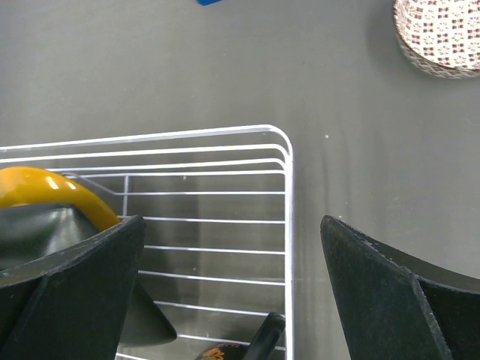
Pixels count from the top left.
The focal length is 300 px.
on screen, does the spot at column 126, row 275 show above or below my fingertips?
below

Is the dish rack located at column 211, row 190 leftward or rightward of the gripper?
left

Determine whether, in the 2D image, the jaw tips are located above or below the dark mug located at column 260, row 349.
above

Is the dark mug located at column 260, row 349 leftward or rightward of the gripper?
right

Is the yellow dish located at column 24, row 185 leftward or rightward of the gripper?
left

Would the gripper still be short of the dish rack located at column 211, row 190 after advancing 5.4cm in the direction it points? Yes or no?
yes

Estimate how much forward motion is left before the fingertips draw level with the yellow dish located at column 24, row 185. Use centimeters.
9.7cm

